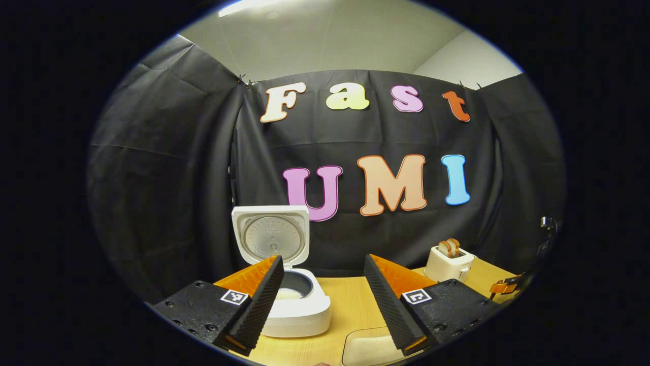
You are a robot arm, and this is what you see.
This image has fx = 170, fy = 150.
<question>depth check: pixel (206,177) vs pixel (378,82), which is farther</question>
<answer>pixel (378,82)</answer>
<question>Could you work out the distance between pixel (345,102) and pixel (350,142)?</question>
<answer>27.6 centimetres</answer>
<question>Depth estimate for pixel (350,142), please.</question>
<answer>76.4 centimetres</answer>
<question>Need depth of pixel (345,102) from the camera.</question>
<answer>77.9 centimetres</answer>
